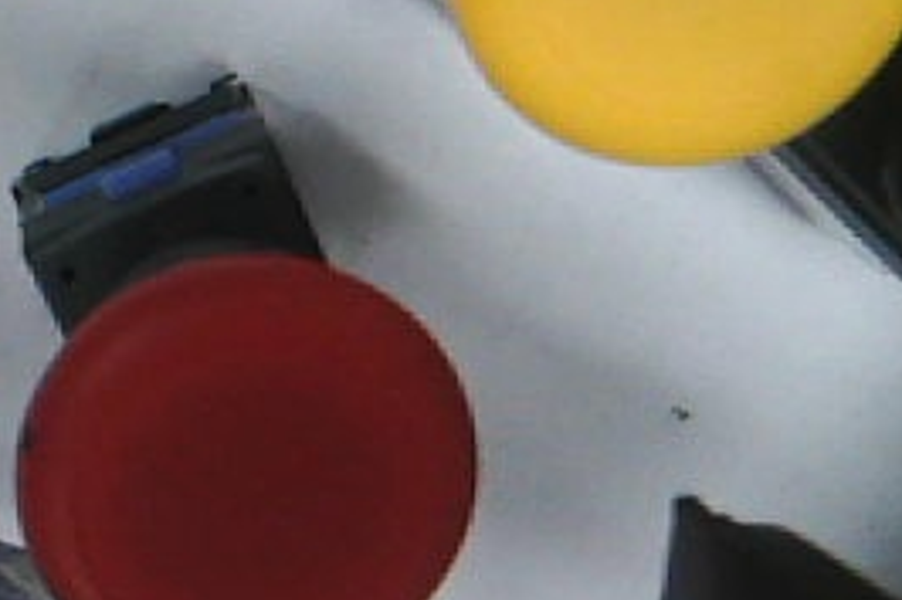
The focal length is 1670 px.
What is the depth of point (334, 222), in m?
0.212
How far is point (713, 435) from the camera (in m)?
0.225
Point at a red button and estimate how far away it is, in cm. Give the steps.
Pixel: (245, 479)
Opposite edges: (50, 373), (447, 571)
Size in the image = √((447 - 50)² + (571 - 373)²) = 444 px
Actual size ≈ 3.8 cm
Distance = focal length × actual size / size in the image = 1670 × 3.8 / 444 = 14.3 cm
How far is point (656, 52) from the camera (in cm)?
12.9
